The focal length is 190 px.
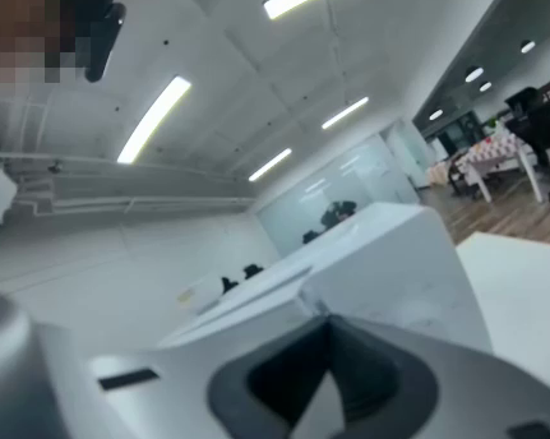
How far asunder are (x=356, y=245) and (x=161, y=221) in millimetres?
4209

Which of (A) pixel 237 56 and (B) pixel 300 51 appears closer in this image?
(A) pixel 237 56

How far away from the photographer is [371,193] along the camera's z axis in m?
4.633

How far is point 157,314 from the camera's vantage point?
264.9 cm

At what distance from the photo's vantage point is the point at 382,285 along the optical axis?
10.3cm

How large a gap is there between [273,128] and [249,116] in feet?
2.617

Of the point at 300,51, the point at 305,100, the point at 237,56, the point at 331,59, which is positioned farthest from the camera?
the point at 305,100

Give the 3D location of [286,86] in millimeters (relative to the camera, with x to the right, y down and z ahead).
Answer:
(111, -2795, 3615)

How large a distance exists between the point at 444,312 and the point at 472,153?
9.170 ft

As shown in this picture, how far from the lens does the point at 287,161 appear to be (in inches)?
216.74

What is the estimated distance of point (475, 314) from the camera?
0.251ft

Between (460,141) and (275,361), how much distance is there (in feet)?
22.402

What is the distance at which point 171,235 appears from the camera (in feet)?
12.081

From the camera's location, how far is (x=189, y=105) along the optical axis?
3.028m

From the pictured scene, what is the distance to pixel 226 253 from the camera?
4497mm

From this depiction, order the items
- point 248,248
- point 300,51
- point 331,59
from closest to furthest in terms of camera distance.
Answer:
point 300,51 → point 331,59 → point 248,248

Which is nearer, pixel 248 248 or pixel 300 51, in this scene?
pixel 300 51

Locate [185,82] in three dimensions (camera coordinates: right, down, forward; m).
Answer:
(-0.931, -1.299, 1.649)

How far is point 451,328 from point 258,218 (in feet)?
19.719

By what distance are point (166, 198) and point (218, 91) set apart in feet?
6.684

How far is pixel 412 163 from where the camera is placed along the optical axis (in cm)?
422.1

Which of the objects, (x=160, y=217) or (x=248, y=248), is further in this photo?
(x=248, y=248)

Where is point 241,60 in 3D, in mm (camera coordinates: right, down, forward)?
(-646, -2431, 2567)
